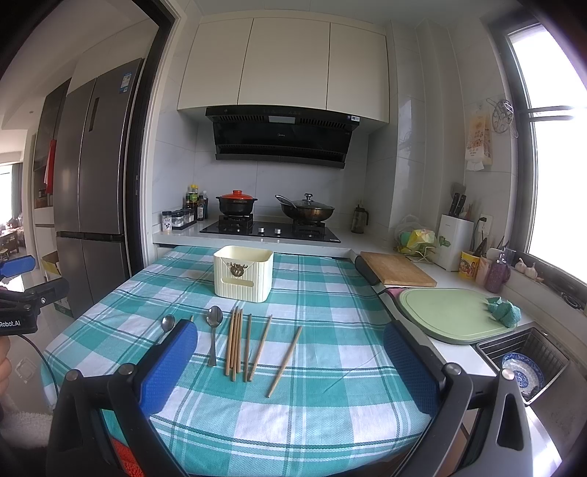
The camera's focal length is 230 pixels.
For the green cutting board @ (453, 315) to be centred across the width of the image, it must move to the left.
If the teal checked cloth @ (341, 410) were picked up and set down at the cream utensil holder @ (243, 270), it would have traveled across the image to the left.
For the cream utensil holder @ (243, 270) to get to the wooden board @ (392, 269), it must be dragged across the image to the right.
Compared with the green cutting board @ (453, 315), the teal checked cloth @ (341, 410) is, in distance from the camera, closer.
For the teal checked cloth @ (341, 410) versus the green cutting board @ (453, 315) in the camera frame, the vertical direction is down.
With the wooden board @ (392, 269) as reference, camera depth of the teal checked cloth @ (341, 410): closer.
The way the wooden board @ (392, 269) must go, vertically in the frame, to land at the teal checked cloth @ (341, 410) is down.
